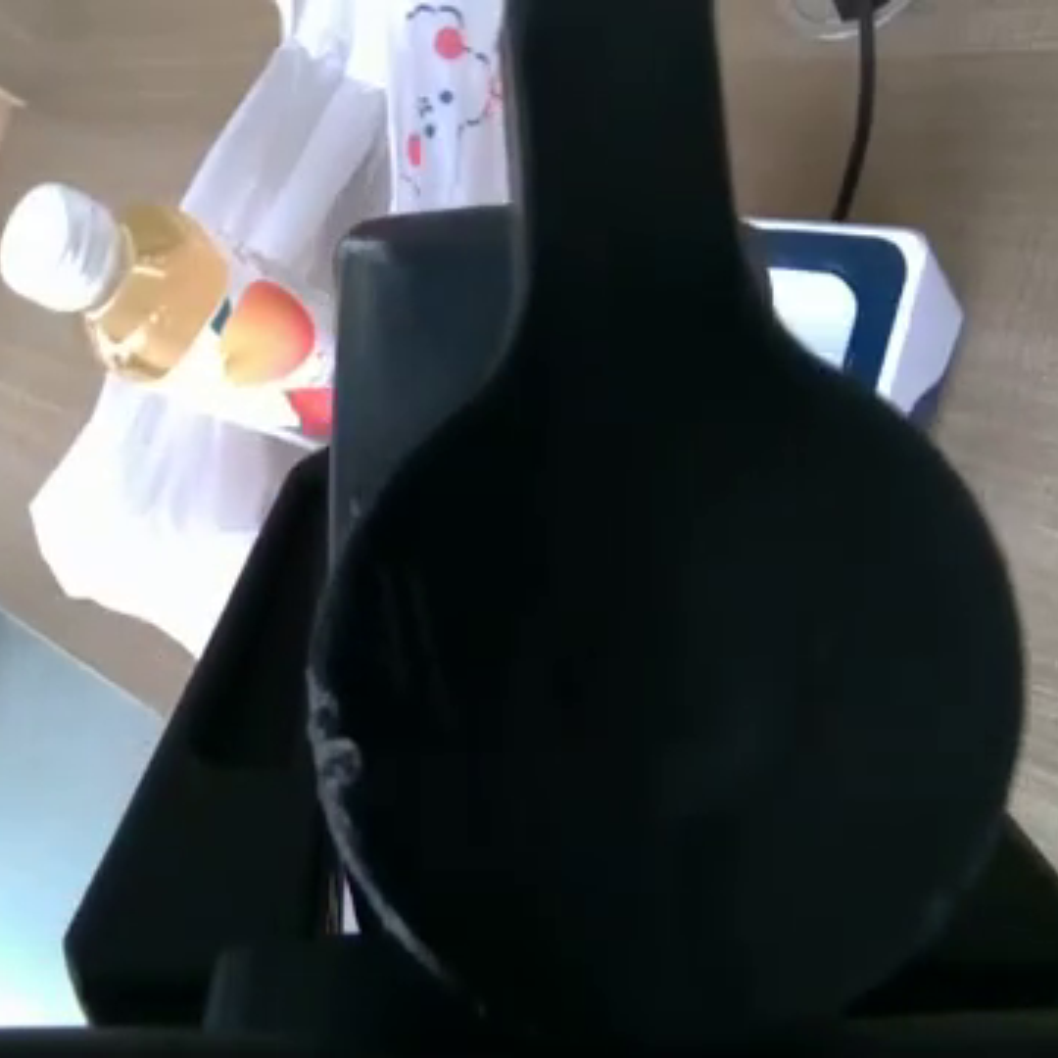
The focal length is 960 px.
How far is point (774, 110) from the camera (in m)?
0.374
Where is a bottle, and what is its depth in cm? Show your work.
Location: (201, 324)
Endpoints: (140, 380), (211, 238)
Apparent span = √((211 - 140)² + (380 - 238)²) = 159 px
Physical span ≈ 5.8 cm
Depth = focal length × physical span / apparent span = 960 × 5.8 / 159 = 35.0 cm
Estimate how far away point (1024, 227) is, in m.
0.317
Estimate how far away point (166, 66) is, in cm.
61.4
